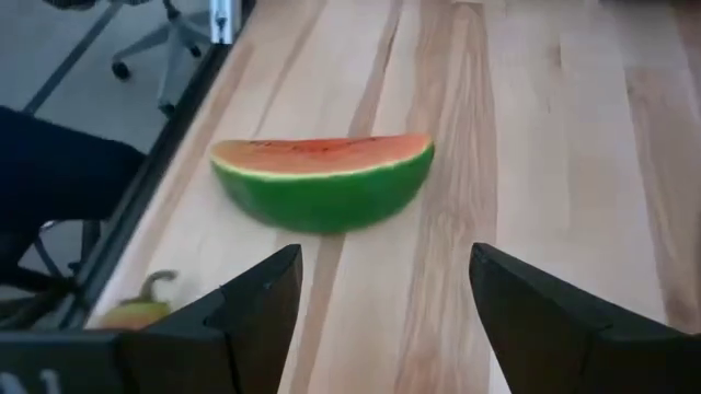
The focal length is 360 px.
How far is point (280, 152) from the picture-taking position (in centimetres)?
22.6

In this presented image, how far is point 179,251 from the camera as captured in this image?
23.0 cm

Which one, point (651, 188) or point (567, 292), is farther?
point (651, 188)

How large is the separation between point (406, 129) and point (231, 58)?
0.563 feet

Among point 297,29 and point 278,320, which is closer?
point 278,320

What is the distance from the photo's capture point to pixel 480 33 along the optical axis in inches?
11.74

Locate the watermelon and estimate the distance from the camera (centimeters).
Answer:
(323,180), 19.3 centimeters

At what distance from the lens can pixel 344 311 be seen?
0.666 feet

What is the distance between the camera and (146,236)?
23.6 cm

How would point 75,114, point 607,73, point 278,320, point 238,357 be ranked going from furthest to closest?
point 75,114
point 607,73
point 278,320
point 238,357

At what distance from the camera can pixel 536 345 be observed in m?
0.07

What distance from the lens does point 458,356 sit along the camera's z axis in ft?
0.61

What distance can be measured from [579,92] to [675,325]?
0.16m

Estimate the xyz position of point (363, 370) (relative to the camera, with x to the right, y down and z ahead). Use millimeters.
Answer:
(6, 92, 188)

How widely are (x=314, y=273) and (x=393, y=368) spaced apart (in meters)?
0.07

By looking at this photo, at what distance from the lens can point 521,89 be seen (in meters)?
0.27

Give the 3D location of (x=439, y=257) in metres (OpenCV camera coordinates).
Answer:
(0.052, 0.036, 0.213)

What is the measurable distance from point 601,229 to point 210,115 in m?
0.28
